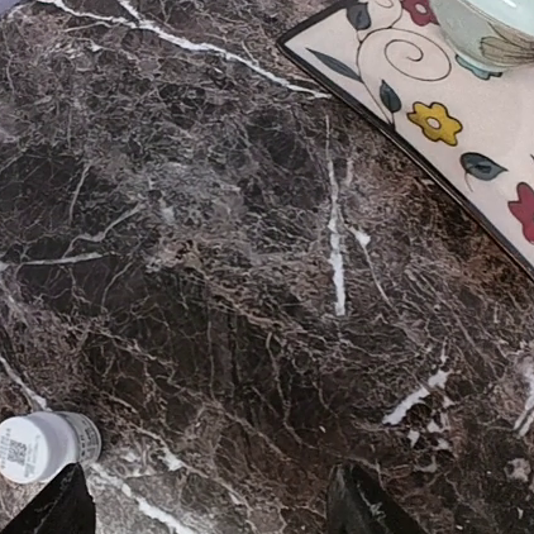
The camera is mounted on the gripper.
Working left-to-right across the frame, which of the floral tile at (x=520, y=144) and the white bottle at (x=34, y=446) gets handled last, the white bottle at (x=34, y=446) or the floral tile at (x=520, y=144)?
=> the floral tile
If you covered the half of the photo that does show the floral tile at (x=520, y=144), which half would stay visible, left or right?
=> left
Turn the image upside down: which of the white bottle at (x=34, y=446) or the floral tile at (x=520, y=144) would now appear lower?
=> the floral tile
